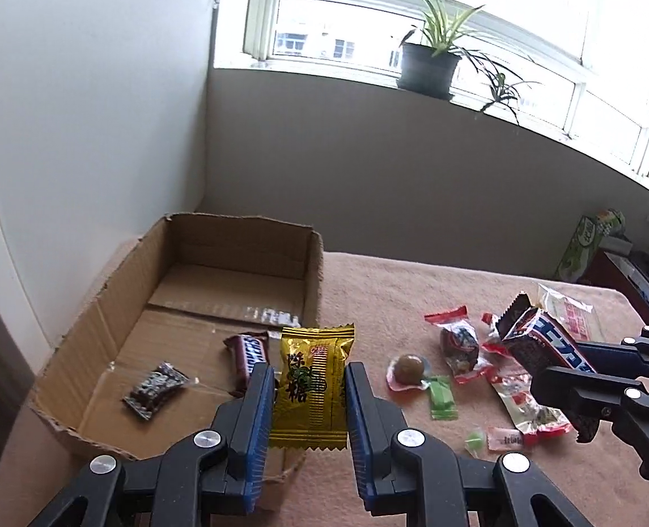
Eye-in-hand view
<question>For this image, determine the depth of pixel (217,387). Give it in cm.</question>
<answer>24.1</answer>
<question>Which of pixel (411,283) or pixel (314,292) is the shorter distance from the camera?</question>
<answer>pixel (314,292)</answer>
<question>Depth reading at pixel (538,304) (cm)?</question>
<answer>35.8</answer>
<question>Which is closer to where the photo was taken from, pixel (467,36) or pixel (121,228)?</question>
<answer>pixel (121,228)</answer>
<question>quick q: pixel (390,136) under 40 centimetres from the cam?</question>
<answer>No.</answer>
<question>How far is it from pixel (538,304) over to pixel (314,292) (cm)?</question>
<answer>27.5</answer>
